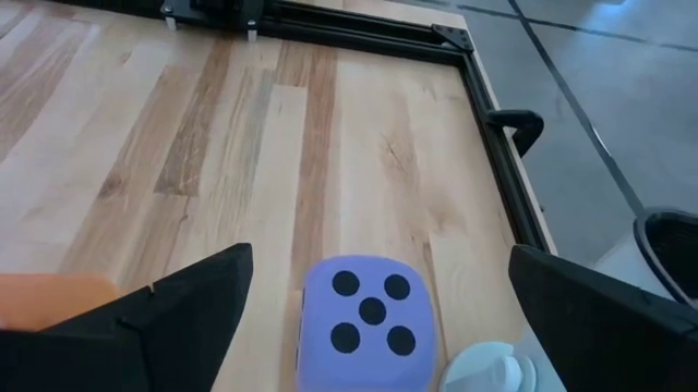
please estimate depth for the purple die Approx. 202 mm.
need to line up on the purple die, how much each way Left 1 mm, then down 91 mm.
